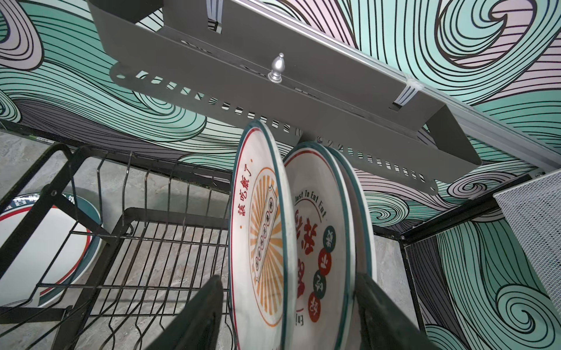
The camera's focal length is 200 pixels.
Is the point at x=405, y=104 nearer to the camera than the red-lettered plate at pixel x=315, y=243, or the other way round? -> Closer: the red-lettered plate at pixel x=315, y=243
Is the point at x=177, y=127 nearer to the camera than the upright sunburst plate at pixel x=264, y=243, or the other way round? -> Closer: the upright sunburst plate at pixel x=264, y=243
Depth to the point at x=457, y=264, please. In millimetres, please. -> Roughly 520 millimetres from the viewpoint.
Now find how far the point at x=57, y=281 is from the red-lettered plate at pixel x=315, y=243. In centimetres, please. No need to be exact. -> 45 centimetres
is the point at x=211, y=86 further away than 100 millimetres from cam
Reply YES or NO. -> YES.
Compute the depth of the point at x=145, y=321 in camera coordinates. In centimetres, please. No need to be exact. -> Approximately 34 centimetres.
